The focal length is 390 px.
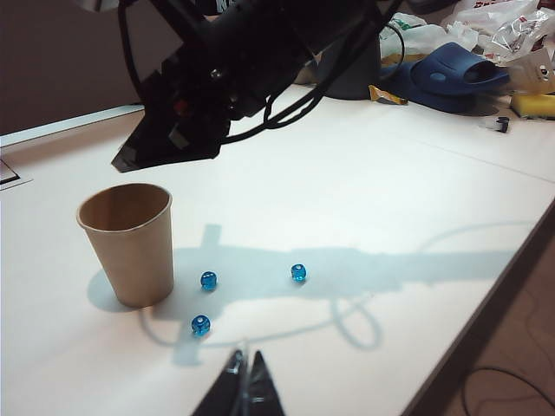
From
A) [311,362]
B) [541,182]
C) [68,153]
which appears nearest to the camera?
[311,362]

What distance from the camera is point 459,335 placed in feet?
1.103

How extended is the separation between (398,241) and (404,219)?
0.047m

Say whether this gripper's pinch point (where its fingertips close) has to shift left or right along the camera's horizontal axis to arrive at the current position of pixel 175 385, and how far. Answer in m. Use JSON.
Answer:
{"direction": "left", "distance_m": 0.072}

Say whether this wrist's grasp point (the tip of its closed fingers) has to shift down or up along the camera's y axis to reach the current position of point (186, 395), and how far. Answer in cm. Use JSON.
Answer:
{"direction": "down", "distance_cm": 9.8}

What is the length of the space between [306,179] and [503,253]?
264 mm

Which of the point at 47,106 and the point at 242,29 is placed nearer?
the point at 242,29

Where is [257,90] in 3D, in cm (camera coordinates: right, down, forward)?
(-1.7, -7.5, 25.1)

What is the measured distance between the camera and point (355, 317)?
351mm

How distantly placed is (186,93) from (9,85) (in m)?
0.534

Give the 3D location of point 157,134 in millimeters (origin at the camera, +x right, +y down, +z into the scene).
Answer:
(-87, -50, 268)

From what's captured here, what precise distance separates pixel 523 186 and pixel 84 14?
73.2 centimetres

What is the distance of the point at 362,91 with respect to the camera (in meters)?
0.881

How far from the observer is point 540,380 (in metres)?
1.104

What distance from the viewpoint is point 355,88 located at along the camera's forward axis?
34.51 inches

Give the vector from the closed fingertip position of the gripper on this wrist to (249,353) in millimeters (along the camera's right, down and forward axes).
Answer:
(-20, 79, 224)

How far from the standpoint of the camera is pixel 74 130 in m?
0.719

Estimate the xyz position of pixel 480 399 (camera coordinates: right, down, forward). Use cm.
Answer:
(52.3, 51.1, 105.6)

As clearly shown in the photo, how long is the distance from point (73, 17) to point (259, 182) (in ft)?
1.377

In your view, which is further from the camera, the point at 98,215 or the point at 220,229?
the point at 220,229

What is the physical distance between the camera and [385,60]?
0.927m

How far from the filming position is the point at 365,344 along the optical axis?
12.87 inches

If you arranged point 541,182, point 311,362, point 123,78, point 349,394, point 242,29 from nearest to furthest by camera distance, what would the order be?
point 242,29 → point 349,394 → point 311,362 → point 541,182 → point 123,78

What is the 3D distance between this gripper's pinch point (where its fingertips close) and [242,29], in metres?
0.202

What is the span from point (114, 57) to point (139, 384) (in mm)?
621

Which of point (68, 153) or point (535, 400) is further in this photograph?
point (535, 400)

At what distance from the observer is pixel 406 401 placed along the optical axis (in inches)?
11.23
